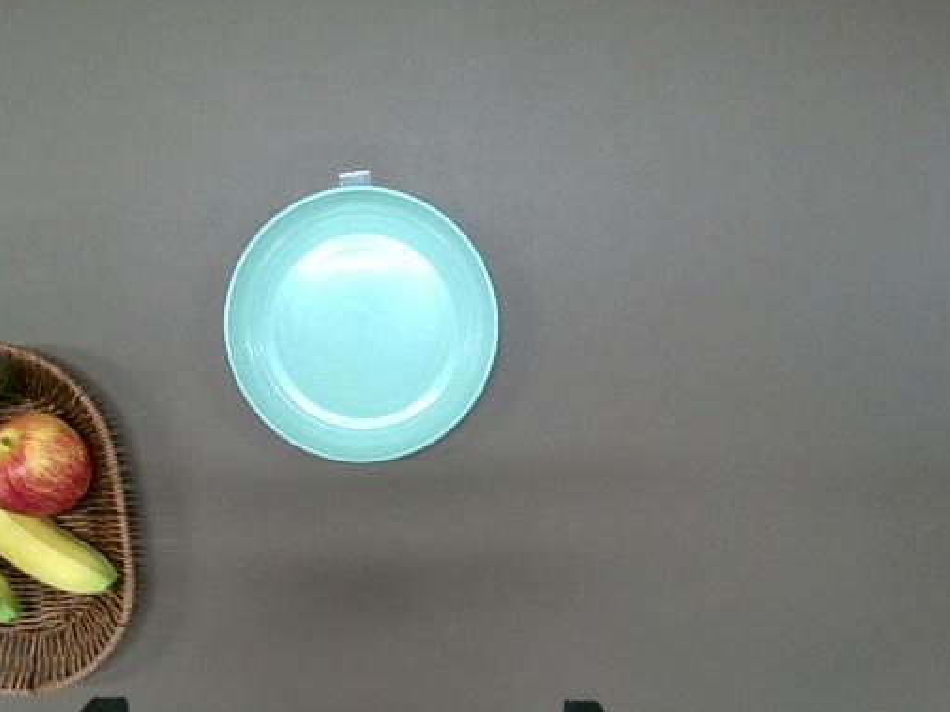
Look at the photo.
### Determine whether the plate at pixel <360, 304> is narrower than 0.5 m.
Yes.

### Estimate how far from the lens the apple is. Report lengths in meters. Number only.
0.504

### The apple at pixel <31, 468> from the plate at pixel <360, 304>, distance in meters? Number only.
0.260

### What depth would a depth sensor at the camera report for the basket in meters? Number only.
0.584

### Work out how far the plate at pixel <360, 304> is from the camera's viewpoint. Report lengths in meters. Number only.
0.541

